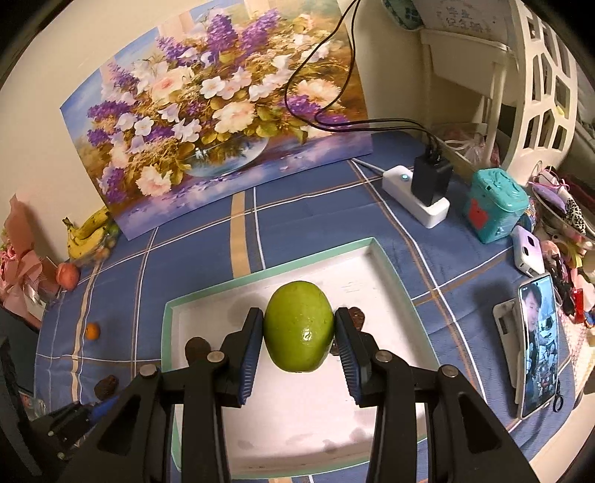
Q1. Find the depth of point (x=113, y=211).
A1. Maybe 0.389 meters.

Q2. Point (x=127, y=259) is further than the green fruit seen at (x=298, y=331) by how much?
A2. That's about 0.298 meters.

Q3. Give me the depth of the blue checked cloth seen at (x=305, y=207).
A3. I'd estimate 0.358 meters.

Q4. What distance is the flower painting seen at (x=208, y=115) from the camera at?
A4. It's 0.322 meters away.

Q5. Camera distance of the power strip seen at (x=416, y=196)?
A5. 0.288 meters, roughly.

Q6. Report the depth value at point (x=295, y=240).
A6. About 0.321 meters from the camera.

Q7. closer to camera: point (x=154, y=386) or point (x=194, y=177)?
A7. Point (x=154, y=386) is closer.

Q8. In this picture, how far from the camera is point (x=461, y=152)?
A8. It's 0.356 meters away.

